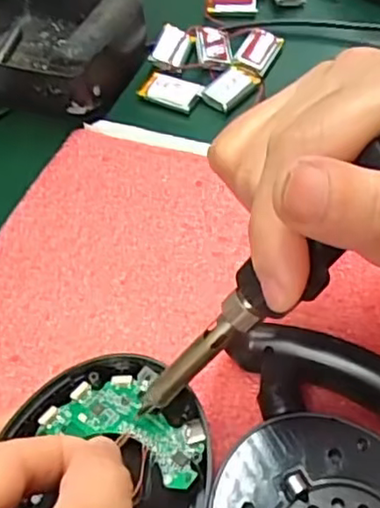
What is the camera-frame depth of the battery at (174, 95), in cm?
35.2
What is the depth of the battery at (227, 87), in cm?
35.4
